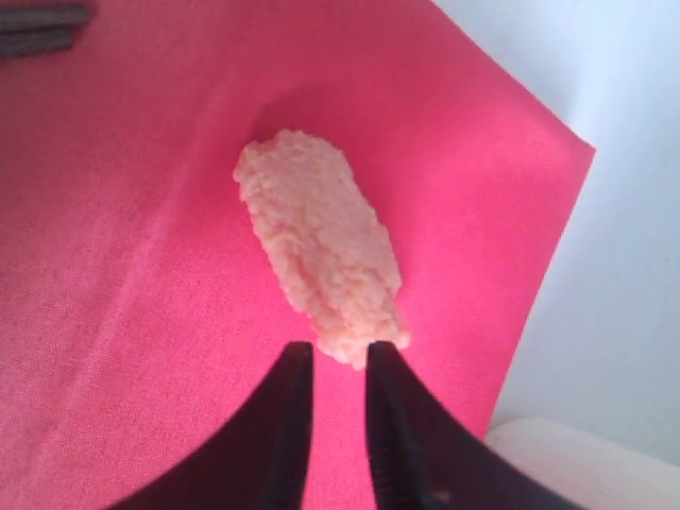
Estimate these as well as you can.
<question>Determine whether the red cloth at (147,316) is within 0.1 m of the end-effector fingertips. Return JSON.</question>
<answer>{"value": true}</answer>
